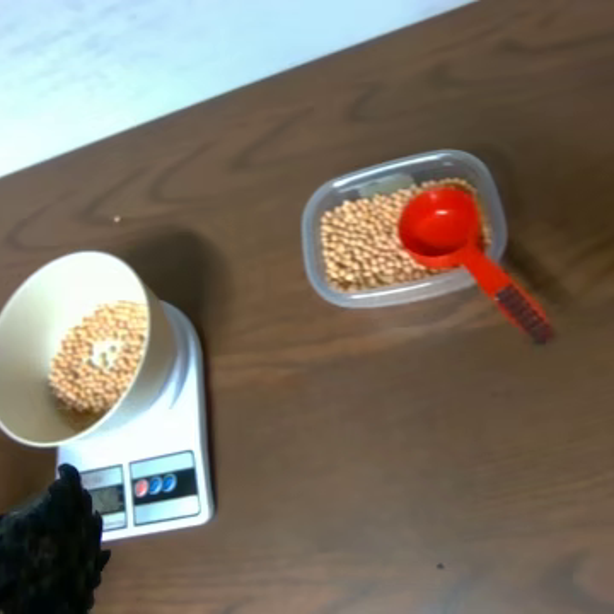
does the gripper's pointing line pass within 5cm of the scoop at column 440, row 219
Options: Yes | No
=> No
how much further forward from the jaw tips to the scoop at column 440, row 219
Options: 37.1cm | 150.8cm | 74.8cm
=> 37.1cm
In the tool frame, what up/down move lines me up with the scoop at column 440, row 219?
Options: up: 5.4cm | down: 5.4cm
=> down: 5.4cm
